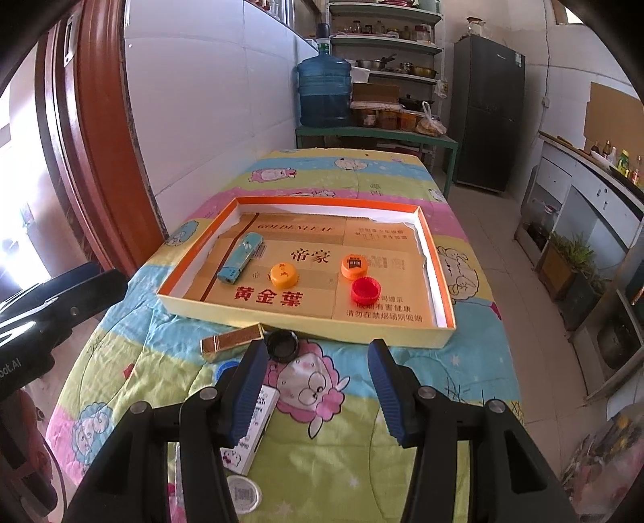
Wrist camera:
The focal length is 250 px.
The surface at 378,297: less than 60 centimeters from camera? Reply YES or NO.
YES.
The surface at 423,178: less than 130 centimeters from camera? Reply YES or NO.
YES.
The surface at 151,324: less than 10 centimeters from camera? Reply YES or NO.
NO.
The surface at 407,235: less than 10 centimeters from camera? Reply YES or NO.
NO.
